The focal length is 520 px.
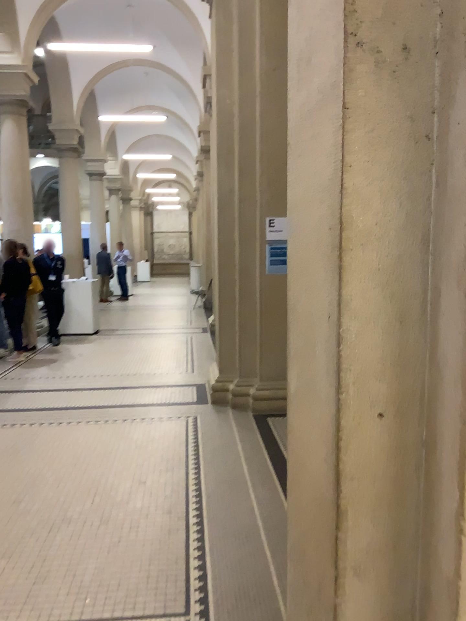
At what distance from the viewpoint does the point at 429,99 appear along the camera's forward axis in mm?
1005

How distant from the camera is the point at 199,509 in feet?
9.99

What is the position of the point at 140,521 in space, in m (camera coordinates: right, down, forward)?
(-0.52, 1.20, 2.91)

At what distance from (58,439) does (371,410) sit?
374cm

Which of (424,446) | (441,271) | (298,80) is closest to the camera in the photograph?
(441,271)

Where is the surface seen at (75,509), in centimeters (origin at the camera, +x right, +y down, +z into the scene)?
(-94, 119, 306)

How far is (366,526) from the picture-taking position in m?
1.10

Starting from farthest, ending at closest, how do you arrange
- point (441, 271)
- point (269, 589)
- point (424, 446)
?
point (269, 589), point (424, 446), point (441, 271)

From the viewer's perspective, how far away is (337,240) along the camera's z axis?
3.38 feet

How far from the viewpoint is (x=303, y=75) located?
1.30 meters

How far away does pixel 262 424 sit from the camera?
451 cm

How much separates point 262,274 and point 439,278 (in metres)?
3.83

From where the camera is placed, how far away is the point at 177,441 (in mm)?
4121

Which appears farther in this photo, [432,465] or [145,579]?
[145,579]

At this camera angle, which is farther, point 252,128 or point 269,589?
point 252,128

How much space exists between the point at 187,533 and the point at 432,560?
6.53 ft

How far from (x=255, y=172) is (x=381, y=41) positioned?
3.83 meters

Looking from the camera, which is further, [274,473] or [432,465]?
[274,473]

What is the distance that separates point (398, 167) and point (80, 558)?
2.42m

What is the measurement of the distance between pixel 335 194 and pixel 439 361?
38cm

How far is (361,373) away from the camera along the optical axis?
1.06 meters

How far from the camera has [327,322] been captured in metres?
1.09

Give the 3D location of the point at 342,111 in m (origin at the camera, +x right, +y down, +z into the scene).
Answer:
(0.21, -0.38, 1.00)
